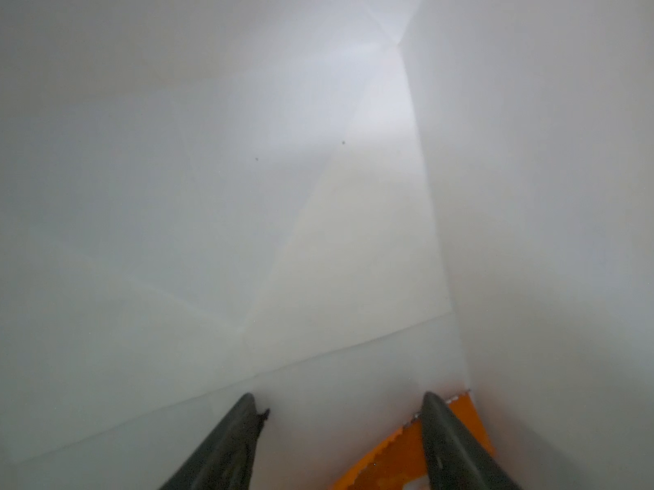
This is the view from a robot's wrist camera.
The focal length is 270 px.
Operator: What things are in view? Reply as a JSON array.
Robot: ["gripper fingers", "orange packet", "white folded paper-like surface"]
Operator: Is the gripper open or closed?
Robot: The gripper is open, with its two fingers apart.
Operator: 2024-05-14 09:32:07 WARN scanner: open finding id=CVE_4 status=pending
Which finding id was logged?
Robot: CVE_4
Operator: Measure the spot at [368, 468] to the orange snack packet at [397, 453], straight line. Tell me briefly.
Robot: Looks like 0.4 inches.
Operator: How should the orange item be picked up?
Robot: Pinch its edge gently, without crushing it.
